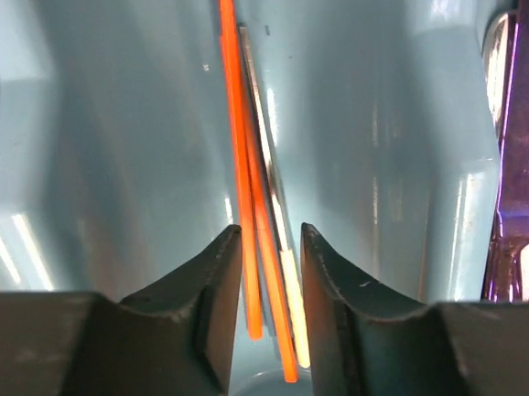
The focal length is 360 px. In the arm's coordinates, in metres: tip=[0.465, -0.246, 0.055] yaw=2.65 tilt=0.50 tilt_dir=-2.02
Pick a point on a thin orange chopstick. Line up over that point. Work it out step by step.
Thin orange chopstick: pixel (269, 259)
Spot straight below the gripper: (271, 212)
Offset right in the picture ≈ -0.001 m
Offset up in the picture ≈ -0.024 m
Picture right, in the arm's axes = (cos(yaw), sin(yaw)) = (cos(2.65), sin(2.65)) = (-0.882, 0.472)
Picture up, in the arm's axes = (-sin(yaw), cos(yaw)) = (-0.472, -0.882)
Move = offset right * picture right + offset up * picture up = -0.001 * (-0.882, 0.472) + (-0.024) * (-0.472, -0.882) = (0.012, 0.021) m
Target = tip + move = (0.465, -0.246) + (0.012, 0.021) = (0.477, -0.225) m
Distance to move = sqrt(0.012^2 + 0.021^2) = 0.024 m
Lined up to begin with (within 0.02 m)? 0.024 >= 0.02, so no
